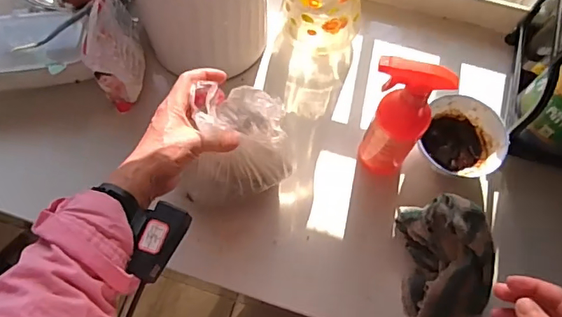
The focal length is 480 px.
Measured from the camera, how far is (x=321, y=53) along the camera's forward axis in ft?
2.61

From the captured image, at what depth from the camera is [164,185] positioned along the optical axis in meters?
0.46

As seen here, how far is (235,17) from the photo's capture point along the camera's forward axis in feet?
2.15

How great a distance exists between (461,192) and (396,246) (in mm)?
145

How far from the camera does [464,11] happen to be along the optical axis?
2.667ft

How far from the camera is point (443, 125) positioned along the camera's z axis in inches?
28.47

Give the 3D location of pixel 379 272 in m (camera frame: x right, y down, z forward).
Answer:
(0.136, 0.158, 0.666)

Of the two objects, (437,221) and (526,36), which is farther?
(526,36)

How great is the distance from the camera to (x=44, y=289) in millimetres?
345

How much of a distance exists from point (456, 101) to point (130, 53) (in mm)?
493

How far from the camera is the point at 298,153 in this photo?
2.395ft

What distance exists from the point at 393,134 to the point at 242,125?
0.28 m

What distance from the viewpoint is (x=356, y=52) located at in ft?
2.61

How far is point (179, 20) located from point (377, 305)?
1.522 feet

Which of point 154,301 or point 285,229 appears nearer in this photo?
point 285,229

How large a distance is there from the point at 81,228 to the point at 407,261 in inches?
17.70

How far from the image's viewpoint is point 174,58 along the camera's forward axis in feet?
2.39

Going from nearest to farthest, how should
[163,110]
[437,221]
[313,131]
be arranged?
[163,110] → [437,221] → [313,131]

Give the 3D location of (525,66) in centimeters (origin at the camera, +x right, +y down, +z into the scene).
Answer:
(39.0, -14.7, 77.3)

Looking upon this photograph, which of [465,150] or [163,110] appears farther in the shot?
[465,150]

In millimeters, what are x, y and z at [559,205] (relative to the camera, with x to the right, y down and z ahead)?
(591, 99, 1027)

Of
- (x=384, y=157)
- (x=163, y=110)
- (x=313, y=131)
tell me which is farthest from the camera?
(x=313, y=131)

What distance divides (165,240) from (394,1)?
0.62 metres
